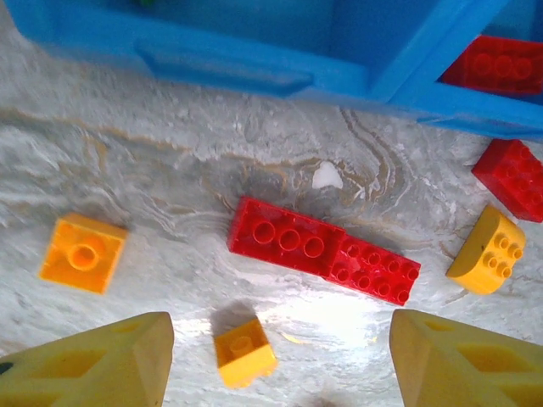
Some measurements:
<question>After turning the picture upside down, would the orange square brick seen at (83, 251) end up nearer the bottom edge than the small orange brick seen at (243, 351)?</question>
<answer>yes</answer>
<question>Going straight to the yellow-orange brick seen at (485, 251) from the orange square brick seen at (83, 251), does the wrist move toward the image's right or left side?</question>
<answer>right</answer>
<question>As the wrist camera sees it, which direction, left or right, brings the gripper toward contact with the yellow-orange brick seen at (485, 251)?</question>
<answer>right</answer>
<question>If the arms must not cross, with one working from the image's left and the other from its right, which object goes to the left arm, the orange square brick seen at (83, 251) or the small orange brick seen at (243, 351)?</question>
<answer>the orange square brick</answer>
